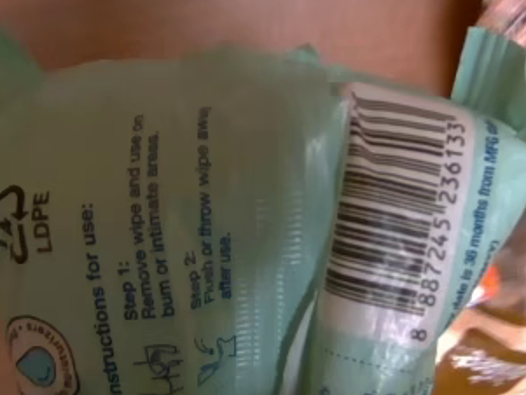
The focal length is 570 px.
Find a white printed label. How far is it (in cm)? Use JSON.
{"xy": [411, 145], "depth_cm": 6.3}
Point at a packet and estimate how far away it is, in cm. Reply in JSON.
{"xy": [240, 208], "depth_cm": 6.2}
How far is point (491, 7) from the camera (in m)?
0.198
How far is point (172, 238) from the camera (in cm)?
6.1
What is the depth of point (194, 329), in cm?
6.4
